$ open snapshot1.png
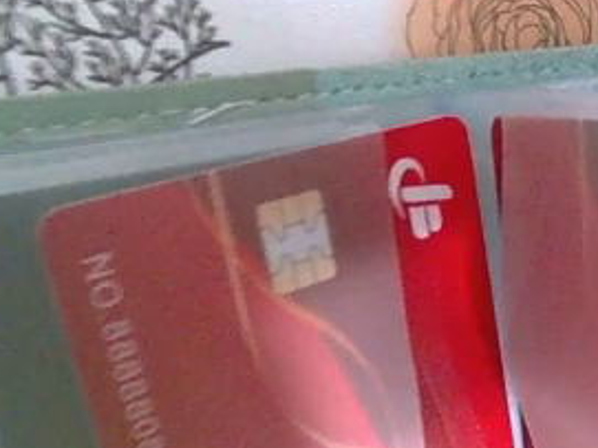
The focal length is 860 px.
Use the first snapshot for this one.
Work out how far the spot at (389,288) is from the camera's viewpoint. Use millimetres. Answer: approximately 107 mm
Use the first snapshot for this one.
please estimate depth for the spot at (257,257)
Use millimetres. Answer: approximately 98 mm
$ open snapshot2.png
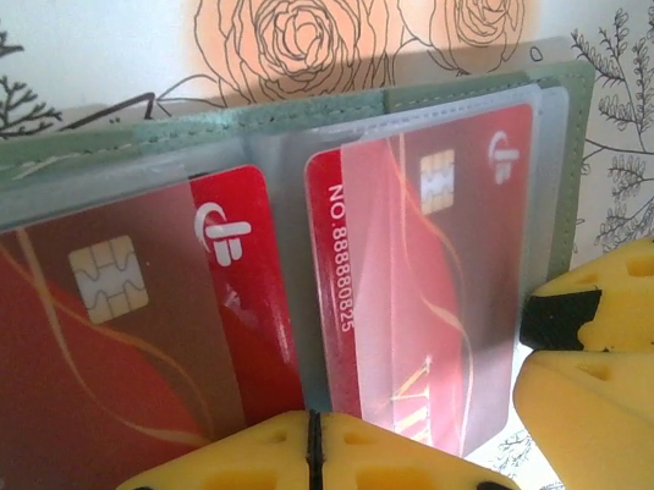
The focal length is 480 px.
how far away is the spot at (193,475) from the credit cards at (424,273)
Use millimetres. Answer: approximately 54 mm
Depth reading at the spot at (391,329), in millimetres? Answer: approximately 92 mm
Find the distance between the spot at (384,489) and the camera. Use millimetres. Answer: approximately 70 mm
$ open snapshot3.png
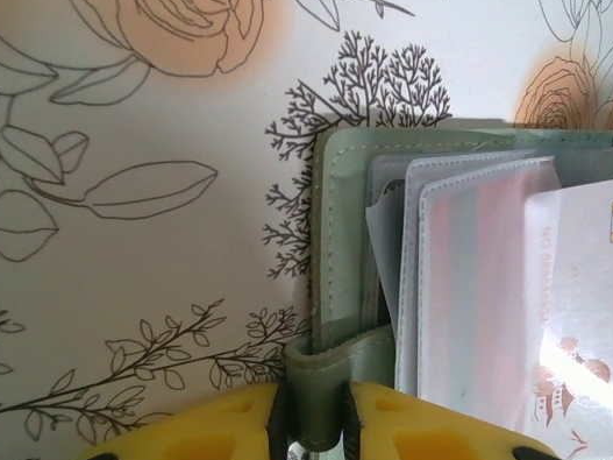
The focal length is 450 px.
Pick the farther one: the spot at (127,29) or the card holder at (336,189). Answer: the card holder at (336,189)
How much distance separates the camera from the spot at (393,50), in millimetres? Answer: approximately 90 mm
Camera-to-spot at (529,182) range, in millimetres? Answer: approximately 101 mm
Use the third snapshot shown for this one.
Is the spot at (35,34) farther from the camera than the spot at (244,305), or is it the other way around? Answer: the spot at (244,305)
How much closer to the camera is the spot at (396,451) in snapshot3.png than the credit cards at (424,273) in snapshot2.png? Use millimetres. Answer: 29 mm
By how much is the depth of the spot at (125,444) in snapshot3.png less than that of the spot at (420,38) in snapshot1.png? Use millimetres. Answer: 52 mm
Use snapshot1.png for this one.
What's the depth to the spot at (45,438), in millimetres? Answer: approximately 91 mm
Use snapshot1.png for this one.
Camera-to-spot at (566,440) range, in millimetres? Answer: approximately 108 mm
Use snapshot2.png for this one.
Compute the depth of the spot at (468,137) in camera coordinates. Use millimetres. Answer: approximately 90 mm
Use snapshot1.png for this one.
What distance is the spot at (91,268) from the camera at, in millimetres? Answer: approximately 90 mm
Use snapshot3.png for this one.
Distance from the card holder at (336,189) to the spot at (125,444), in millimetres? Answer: approximately 55 mm
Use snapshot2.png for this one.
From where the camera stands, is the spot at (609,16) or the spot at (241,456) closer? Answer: the spot at (241,456)
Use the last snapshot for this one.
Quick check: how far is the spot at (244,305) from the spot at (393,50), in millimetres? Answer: approximately 57 mm
